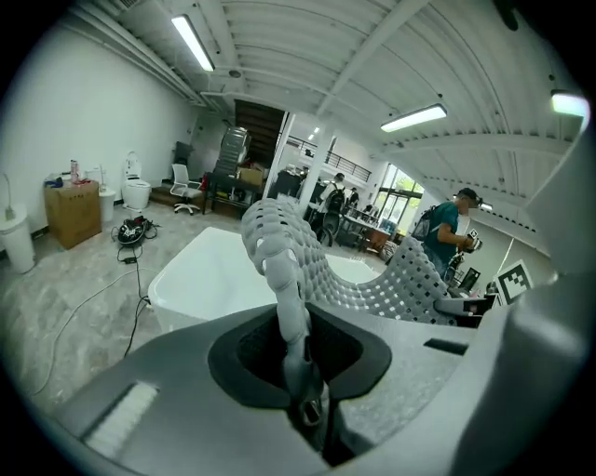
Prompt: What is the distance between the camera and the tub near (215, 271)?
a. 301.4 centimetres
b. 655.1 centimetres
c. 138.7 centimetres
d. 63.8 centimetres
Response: d.

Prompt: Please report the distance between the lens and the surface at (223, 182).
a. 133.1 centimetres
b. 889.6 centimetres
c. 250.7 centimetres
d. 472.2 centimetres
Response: c.

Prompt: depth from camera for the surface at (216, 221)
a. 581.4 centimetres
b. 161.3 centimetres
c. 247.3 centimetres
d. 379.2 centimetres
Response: c.

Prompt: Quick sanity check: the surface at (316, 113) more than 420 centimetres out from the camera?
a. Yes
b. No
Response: b.

